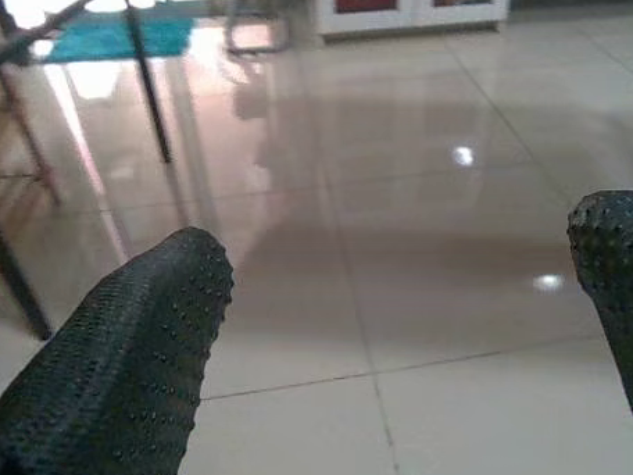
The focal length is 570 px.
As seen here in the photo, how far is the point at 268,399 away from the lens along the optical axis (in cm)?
94.7

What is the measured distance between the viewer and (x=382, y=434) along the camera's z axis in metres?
0.892

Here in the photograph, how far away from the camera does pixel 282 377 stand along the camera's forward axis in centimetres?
97.5

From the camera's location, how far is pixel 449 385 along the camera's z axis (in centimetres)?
93.9

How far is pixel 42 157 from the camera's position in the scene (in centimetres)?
129.1

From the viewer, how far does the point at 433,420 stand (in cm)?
89.9

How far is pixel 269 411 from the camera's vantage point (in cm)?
93.2

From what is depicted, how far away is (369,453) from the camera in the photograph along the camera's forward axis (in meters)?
0.872

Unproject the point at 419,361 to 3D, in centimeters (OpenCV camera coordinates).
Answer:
(17.7, 21.2, 97.7)

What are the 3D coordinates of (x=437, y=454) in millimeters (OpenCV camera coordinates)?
(183, 325, 861)

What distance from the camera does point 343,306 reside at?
108.0 centimetres

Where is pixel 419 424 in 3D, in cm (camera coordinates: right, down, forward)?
(16.2, 29.1, 89.7)
